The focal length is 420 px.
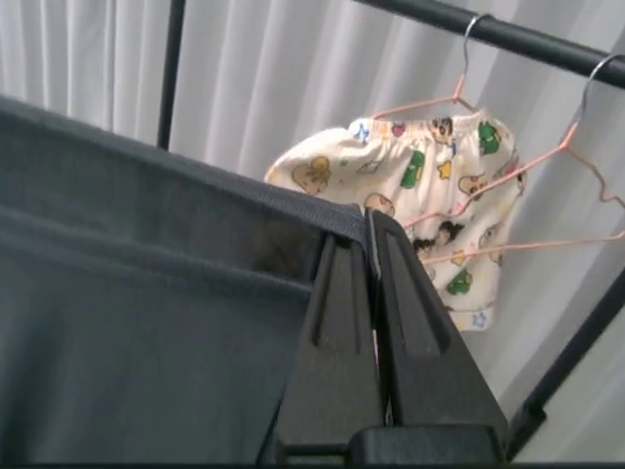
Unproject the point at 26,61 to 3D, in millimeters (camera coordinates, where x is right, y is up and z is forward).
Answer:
(-1365, 825, 2045)

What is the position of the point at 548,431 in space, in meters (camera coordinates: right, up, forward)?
(0.641, -0.536, 1.106)

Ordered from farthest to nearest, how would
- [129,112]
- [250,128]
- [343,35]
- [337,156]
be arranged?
[129,112] > [250,128] > [343,35] > [337,156]

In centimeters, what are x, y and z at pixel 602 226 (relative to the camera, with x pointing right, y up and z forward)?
(68.5, 2.0, 96.1)

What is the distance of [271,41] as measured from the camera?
1.272 metres

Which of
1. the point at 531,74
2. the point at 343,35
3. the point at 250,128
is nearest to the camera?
the point at 531,74

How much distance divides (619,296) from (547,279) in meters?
0.609

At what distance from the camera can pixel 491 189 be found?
1.906 feet

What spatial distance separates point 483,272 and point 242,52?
3.455 feet

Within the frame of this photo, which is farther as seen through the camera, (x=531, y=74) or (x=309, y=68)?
(x=309, y=68)

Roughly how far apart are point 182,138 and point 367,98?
0.747 meters

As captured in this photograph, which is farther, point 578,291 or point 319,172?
point 578,291

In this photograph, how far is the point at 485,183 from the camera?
1.865ft

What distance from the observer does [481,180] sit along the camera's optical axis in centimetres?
56.2

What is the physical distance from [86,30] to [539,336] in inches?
77.24

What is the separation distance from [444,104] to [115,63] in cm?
128.4

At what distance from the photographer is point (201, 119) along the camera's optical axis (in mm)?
1522

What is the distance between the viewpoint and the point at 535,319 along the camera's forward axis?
1046 mm

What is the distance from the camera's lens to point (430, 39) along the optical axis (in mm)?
1048

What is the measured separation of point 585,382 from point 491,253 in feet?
2.222

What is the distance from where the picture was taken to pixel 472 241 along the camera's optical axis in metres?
0.614

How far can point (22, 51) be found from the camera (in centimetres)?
204.2

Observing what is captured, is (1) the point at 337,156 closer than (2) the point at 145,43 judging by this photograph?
Yes
